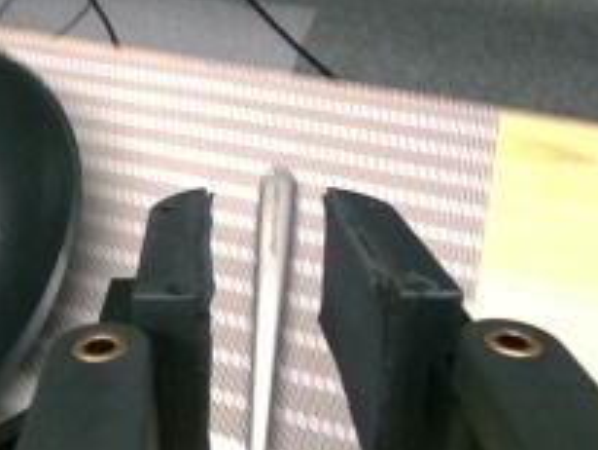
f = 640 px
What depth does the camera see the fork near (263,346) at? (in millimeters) Approximately 204 millimeters.
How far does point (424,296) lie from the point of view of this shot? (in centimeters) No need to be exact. Estimated at 8 centimeters.
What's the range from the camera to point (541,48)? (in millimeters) Looks like 1184 millimeters.
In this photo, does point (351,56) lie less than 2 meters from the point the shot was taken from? Yes
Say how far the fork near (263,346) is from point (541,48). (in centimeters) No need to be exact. Close to 113 centimeters.
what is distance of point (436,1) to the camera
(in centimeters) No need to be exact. Close to 126 centimeters.
